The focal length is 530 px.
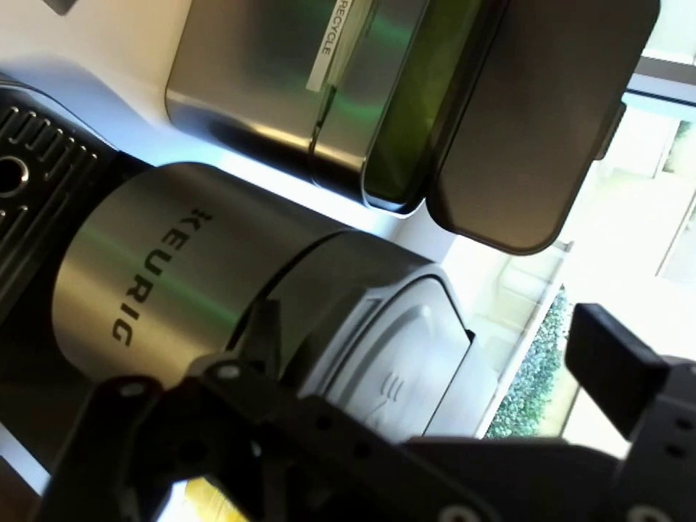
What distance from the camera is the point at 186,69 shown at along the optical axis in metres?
0.45

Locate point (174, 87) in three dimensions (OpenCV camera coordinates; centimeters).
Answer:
(-15.0, -15.0, 45.4)

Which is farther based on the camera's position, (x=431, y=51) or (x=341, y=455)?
(x=431, y=51)

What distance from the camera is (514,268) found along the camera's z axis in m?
1.80

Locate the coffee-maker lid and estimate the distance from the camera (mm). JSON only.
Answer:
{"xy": [410, 363], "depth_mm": 213}

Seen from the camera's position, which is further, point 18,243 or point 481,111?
point 481,111

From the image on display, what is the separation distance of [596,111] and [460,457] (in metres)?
0.39

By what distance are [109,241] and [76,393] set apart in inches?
6.97

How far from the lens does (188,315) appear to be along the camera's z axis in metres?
0.18

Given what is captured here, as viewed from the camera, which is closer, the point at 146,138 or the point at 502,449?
the point at 502,449

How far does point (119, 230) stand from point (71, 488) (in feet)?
0.46

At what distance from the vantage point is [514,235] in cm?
43.8

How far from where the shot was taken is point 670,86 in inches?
43.46

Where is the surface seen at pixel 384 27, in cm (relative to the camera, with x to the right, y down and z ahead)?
(2.4, -15.8, 36.0)

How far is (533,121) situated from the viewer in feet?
1.41

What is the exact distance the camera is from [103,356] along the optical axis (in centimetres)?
20.0

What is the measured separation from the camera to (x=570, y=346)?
0.16m

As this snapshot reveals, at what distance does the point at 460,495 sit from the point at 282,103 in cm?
36.0
